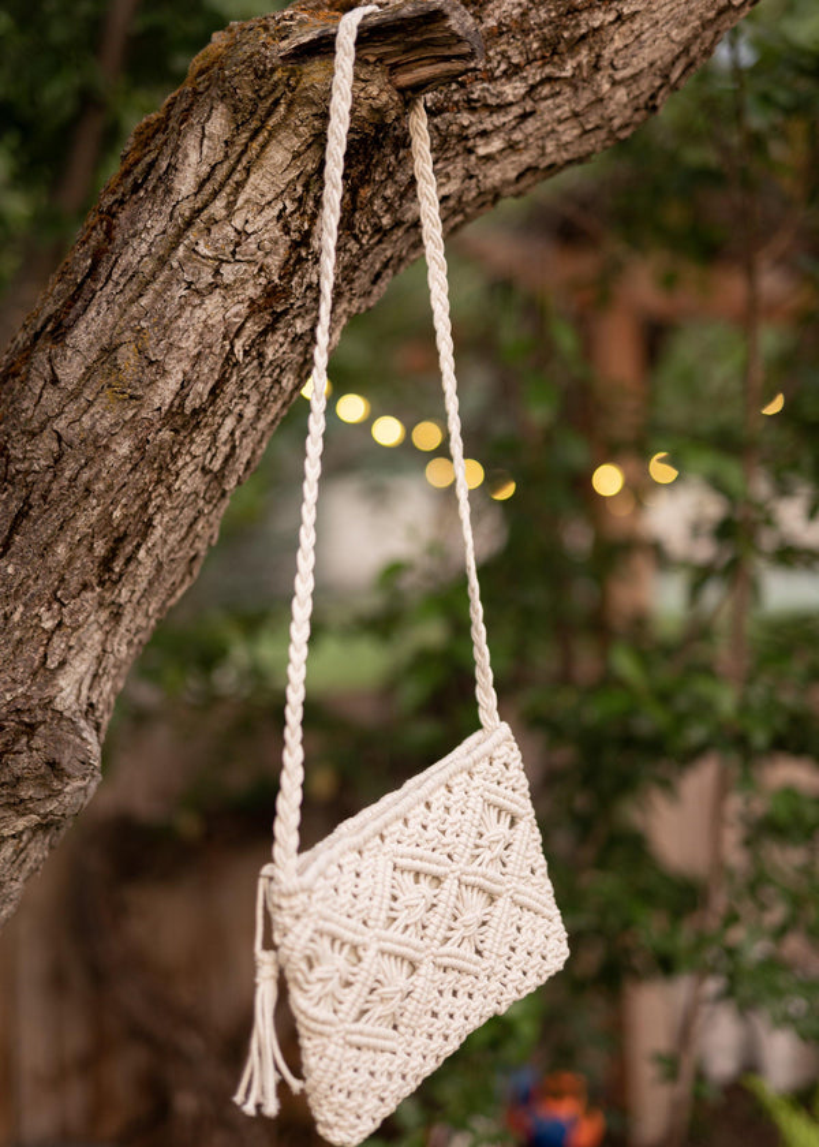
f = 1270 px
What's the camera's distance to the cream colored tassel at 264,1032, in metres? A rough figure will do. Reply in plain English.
The camera sees the cream colored tassel at 264,1032 at a depth of 0.90 metres.

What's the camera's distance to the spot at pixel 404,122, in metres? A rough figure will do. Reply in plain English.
The camera sees the spot at pixel 404,122 at a depth of 0.99 metres.

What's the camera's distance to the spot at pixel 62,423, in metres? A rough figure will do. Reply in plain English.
The camera sees the spot at pixel 62,423 at a depth of 0.97 metres.

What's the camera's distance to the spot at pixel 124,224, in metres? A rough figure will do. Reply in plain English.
The camera sees the spot at pixel 124,224 at a depth of 0.97 metres.

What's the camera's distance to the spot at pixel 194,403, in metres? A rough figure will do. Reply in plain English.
The camera sees the spot at pixel 194,403 at a depth of 0.99 metres.

